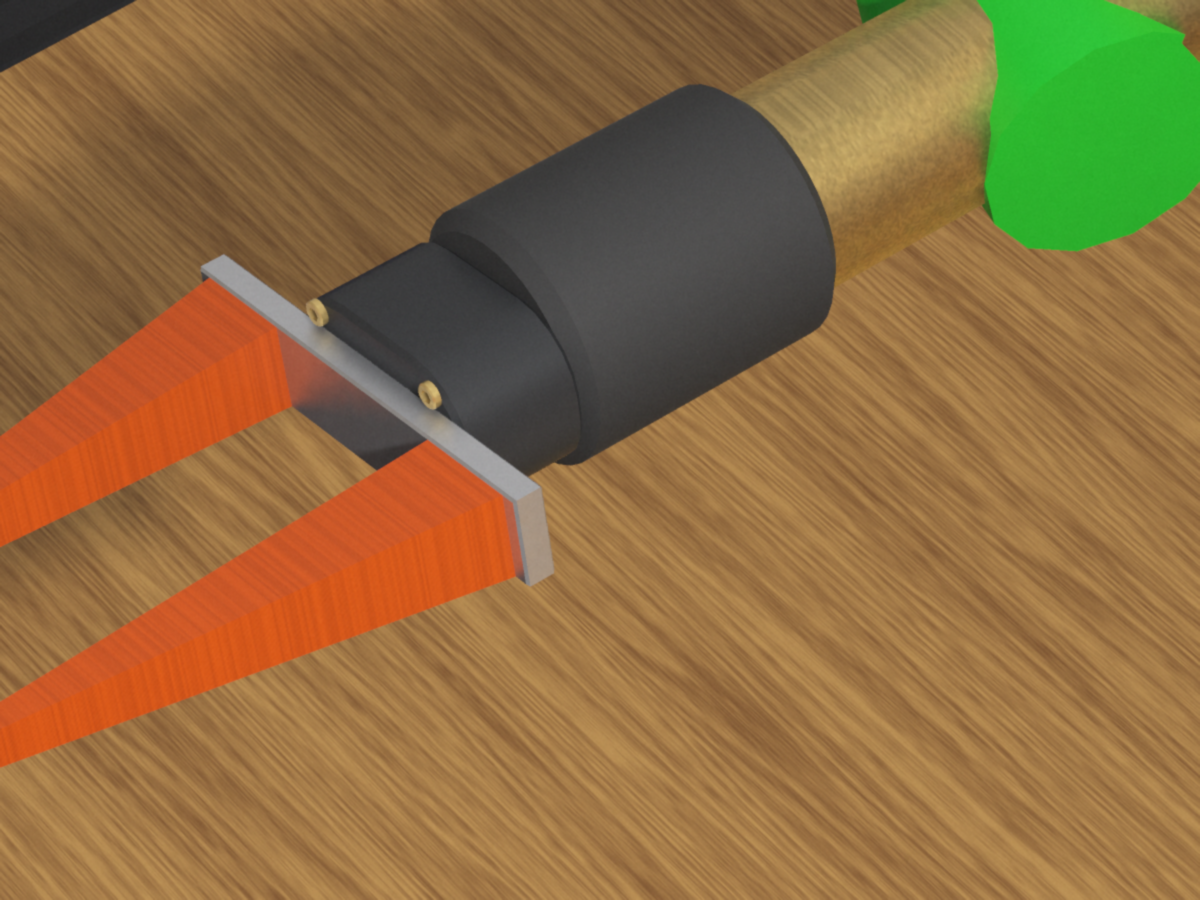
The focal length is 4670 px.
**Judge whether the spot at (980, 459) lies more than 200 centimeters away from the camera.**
No

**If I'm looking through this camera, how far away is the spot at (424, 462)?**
78.6 centimeters

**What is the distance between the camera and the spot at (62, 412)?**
81.2 centimeters

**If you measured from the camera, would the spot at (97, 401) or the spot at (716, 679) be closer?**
The spot at (97, 401)

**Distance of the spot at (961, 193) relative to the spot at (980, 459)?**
39.3 centimeters

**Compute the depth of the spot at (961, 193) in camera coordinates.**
85.2 centimeters

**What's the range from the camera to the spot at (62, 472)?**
80.5 centimeters

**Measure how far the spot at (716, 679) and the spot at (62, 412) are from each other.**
40.5 centimeters

